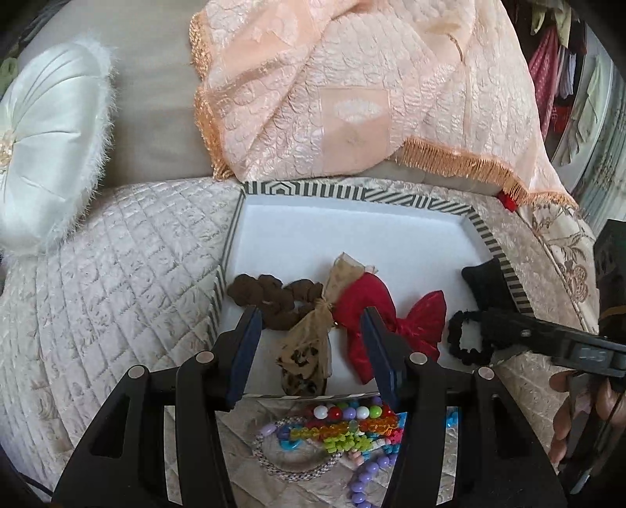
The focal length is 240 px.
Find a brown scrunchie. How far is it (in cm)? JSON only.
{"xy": [264, 292], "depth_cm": 18.6}
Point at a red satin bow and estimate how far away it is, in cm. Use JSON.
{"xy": [422, 327], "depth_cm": 18.4}
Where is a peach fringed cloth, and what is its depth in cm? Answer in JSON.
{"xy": [309, 88], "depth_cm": 28.1}
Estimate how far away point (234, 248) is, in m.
0.230
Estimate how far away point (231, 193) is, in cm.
31.7
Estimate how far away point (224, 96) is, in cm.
25.1
